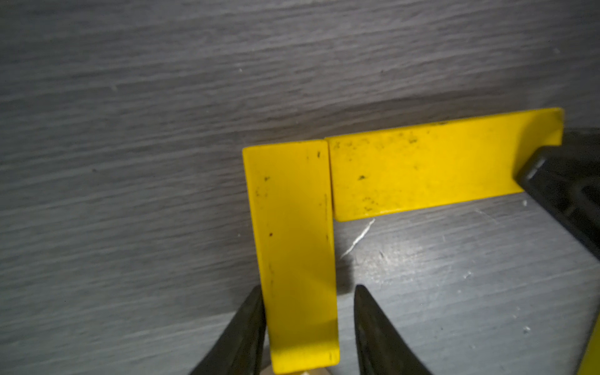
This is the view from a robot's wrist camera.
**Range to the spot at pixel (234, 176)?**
approx. 8.2 centimetres

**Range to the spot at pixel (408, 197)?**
approx. 7.2 centimetres

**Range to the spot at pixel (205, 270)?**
approx. 8.8 centimetres

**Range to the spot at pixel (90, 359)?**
approx. 9.0 centimetres

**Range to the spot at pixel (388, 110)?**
approx. 8.3 centimetres

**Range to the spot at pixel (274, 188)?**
approx. 6.6 centimetres

